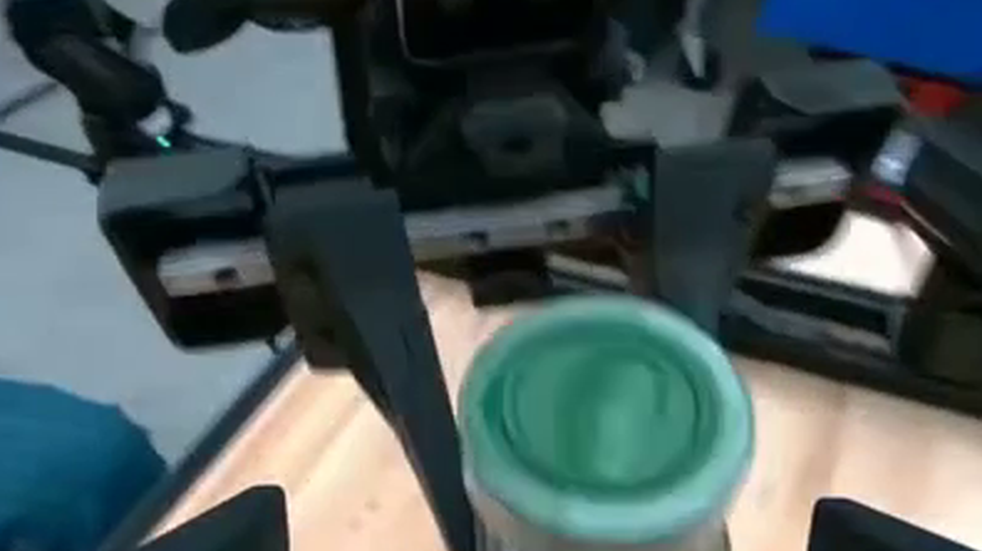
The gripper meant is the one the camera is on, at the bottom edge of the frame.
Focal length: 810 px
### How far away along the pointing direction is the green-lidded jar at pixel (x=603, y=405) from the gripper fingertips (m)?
about 0.013 metres

